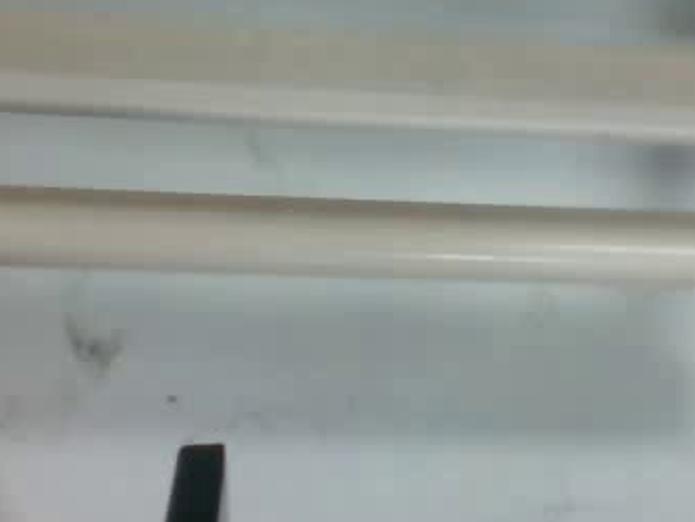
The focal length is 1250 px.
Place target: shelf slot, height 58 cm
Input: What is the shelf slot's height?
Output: The shelf slot's height is 58 cm.
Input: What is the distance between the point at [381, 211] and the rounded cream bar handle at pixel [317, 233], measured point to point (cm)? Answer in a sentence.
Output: It comes to 2.0 centimeters.
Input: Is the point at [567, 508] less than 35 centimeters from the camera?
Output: No
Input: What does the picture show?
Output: A blurry close-up of two pale horizontal bars in front of a smudged, whitish-grey surface, with a dark gripper tip at the bottom edge.
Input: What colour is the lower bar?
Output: Cream or beige
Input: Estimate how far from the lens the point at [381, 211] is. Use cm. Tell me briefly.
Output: 35.2 centimeters from the camera.
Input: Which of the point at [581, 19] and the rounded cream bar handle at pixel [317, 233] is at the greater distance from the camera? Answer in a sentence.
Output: The point at [581, 19] is the more distant one.
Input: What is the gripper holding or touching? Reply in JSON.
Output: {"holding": null, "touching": null}
